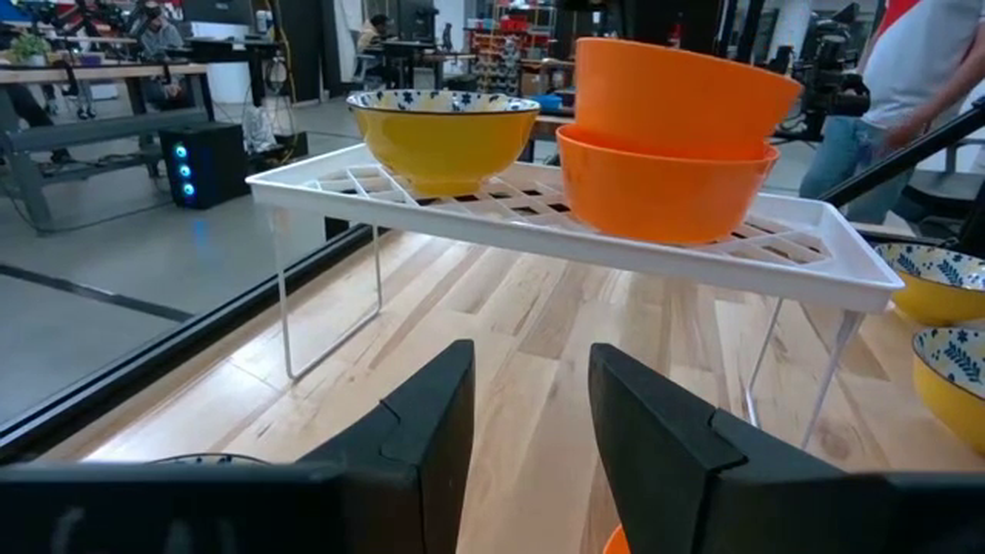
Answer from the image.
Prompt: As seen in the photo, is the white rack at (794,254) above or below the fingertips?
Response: Above

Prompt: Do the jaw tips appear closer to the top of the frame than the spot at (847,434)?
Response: Yes

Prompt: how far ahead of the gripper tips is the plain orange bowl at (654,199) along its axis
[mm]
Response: 143 millimetres

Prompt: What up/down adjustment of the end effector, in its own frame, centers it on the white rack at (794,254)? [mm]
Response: 20 millimetres down

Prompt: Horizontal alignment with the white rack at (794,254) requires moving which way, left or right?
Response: Right

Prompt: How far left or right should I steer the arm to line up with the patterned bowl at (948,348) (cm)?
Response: 33.9 centimetres right

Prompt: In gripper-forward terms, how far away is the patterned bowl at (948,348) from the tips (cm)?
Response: 24.6 centimetres

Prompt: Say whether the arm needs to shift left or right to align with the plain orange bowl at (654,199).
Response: Right

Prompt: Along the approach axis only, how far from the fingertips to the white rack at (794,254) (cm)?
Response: 15.5 centimetres

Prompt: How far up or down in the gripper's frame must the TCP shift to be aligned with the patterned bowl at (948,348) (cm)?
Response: 12.4 centimetres down

